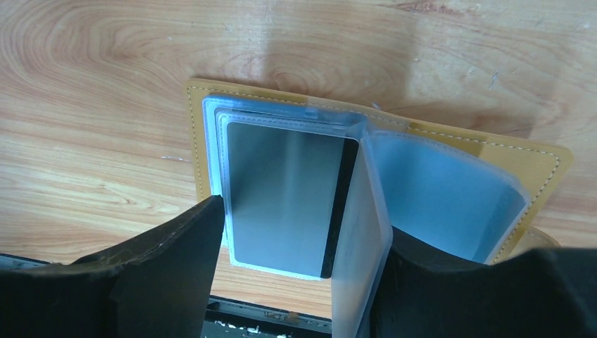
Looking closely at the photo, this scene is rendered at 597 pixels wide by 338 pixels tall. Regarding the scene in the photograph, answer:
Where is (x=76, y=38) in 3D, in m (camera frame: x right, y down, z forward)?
(-0.103, -0.061, 0.141)

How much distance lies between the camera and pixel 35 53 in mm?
149

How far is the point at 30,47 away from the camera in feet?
0.484

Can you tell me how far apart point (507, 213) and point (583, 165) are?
0.039 metres

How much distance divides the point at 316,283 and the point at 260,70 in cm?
14.0

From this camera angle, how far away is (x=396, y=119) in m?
0.132

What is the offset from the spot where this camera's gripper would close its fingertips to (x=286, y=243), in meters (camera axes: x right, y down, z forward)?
(0.001, 0.020, 0.002)

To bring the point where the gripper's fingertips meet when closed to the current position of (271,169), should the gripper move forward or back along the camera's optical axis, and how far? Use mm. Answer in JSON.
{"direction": "back", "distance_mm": 19}

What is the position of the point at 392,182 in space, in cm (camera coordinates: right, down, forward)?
(4.2, 0.7, 13.1)

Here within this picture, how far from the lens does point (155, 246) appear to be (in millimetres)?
87

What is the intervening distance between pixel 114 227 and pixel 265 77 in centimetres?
15.7

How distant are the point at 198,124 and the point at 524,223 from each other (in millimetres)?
167

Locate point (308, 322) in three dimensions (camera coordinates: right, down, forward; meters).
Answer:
(0.010, 0.123, 0.240)

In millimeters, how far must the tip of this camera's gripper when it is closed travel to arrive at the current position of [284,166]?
27

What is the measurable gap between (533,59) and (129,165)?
7.93 inches

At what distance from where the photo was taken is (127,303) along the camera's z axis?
6.5 centimetres

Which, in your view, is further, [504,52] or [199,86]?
[199,86]

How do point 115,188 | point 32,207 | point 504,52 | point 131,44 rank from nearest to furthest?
point 504,52 < point 131,44 < point 115,188 < point 32,207

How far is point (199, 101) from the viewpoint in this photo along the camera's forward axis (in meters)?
0.146

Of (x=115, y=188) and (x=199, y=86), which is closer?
(x=199, y=86)

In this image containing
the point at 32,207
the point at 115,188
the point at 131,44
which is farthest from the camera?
the point at 32,207

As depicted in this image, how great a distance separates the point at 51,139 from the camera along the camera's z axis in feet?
0.576

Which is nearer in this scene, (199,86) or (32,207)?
(199,86)

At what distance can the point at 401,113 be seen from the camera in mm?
132

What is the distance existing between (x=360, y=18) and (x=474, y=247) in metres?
0.113

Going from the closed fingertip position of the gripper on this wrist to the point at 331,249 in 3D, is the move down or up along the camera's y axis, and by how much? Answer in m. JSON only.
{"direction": "down", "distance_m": 0.023}

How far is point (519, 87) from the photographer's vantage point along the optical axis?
0.118m
